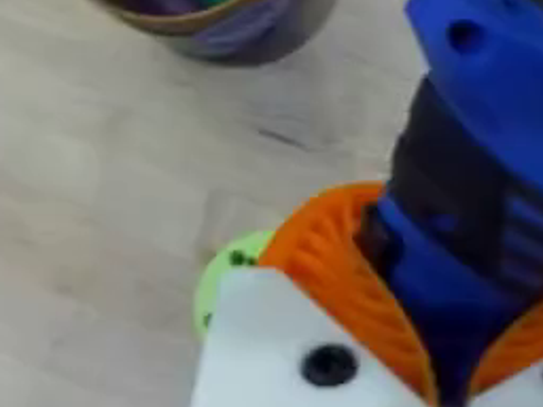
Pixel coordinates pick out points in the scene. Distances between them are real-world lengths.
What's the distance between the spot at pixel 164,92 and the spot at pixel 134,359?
16.6 cm
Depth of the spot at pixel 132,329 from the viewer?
49.7 cm
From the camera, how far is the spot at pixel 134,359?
49.4 cm
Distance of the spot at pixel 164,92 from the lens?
51.4 cm
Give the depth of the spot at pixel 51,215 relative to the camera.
51.8 cm
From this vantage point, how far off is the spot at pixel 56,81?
53.0 cm
